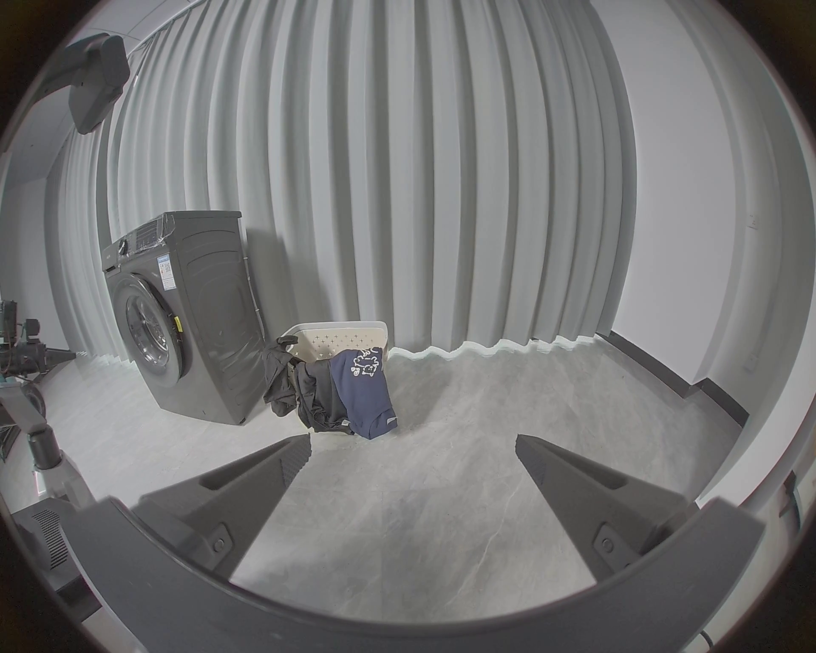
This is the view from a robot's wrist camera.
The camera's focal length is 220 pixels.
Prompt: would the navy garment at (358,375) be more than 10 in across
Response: no

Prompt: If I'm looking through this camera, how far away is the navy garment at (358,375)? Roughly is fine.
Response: Its depth is about 58 cm.

